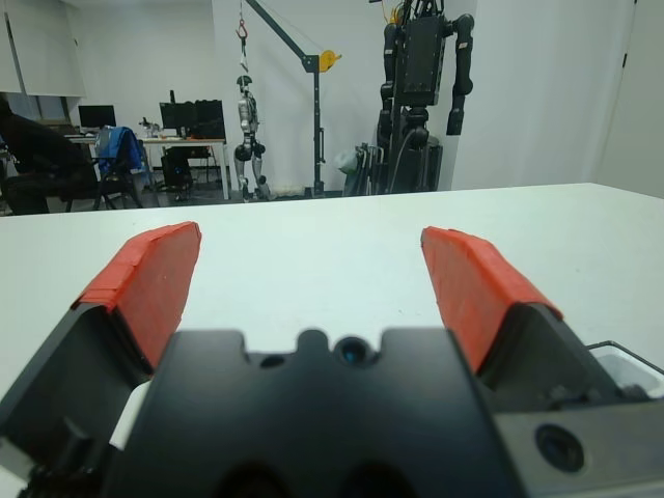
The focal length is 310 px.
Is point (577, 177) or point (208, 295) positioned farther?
point (577, 177)

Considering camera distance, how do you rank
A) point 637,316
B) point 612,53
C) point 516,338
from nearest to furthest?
point 516,338 → point 637,316 → point 612,53

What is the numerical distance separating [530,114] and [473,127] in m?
0.40

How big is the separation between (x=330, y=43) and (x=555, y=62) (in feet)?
5.32

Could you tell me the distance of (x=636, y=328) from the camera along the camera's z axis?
0.27 metres

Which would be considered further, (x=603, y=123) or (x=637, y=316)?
(x=603, y=123)

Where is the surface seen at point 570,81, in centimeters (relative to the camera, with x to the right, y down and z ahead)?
(176.6, -124.4, 209.9)

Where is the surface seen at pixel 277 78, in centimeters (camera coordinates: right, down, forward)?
(-29.4, -149.9, 254.4)

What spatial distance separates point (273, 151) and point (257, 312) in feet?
8.86

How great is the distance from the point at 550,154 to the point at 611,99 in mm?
540

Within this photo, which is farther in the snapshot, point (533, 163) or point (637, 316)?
point (533, 163)

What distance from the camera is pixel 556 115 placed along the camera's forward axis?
2.18 m

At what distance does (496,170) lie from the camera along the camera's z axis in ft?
7.60

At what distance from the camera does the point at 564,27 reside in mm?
1967

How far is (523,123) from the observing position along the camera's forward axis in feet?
7.21

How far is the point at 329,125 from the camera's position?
275.7 centimetres

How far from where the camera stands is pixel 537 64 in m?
2.06

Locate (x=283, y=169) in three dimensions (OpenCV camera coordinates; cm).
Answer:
(-27.2, -84.3, 284.3)

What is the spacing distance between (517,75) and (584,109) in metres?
0.59

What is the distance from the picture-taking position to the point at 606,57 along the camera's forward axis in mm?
2037

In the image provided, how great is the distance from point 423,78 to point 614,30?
182.6 cm

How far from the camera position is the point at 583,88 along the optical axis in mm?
2117

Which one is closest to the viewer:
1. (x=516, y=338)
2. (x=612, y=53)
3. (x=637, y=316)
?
(x=516, y=338)
